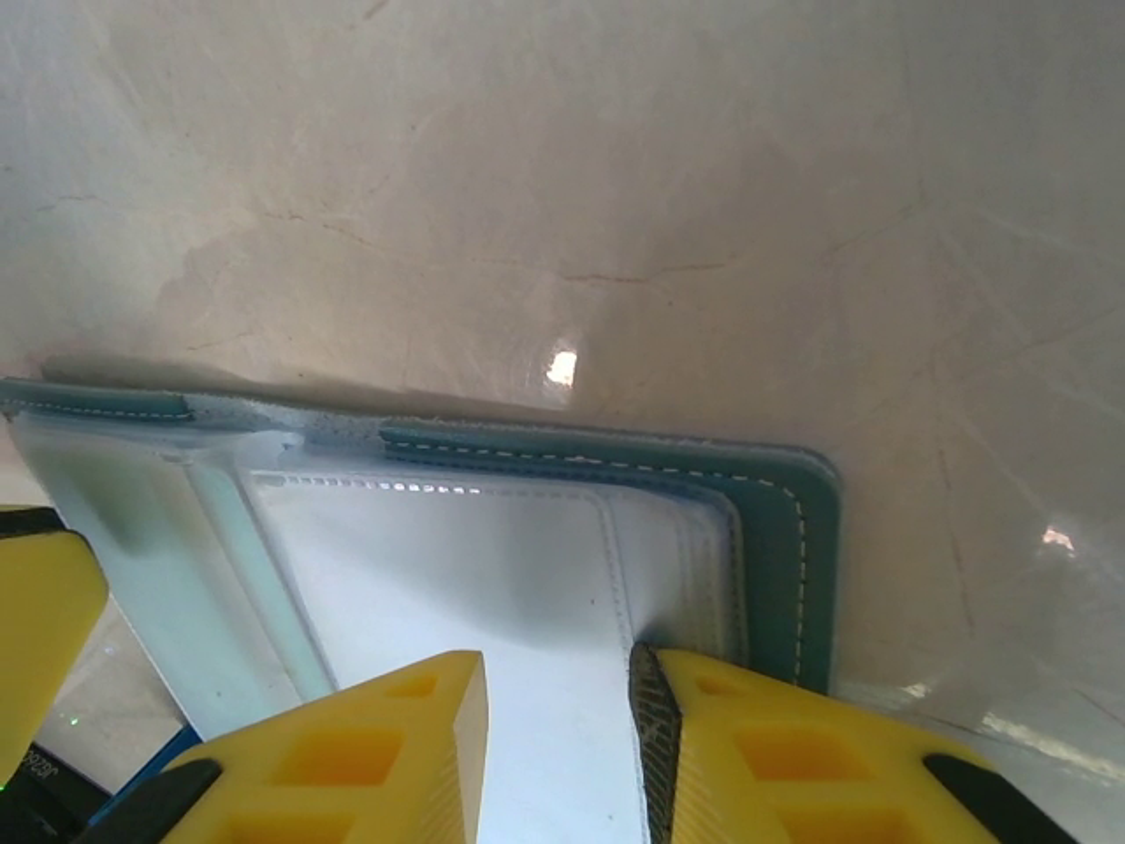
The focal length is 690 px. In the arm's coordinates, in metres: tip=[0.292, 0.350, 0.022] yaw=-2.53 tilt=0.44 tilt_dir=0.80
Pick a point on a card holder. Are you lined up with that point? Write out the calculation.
Card holder: pixel (774, 530)
Going straight down, the gripper lands at: (571, 673)
Offset right in the picture ≈ 0.023 m
Offset up in the picture ≈ 0.029 m
Picture right, in the arm's axes = (cos(yaw), sin(yaw)) = (cos(-2.53), sin(-2.53)) = (-0.819, -0.574)
Picture up, in the arm's axes = (-sin(yaw), cos(yaw)) = (0.574, -0.819)
Move = offset right · picture right + offset up · picture up = 0.023 · (-0.819, -0.574) + 0.029 · (0.574, -0.819) = (-0.002, -0.037) m
New position = tip + move = (0.292, 0.350) + (-0.002, -0.037) = (0.290, 0.313) m
Distance to move = √((-0.002)² + (-0.037)²) = 0.037 m
Lined up (within 0.02 m)? 0.037 ≥ 0.02, so no
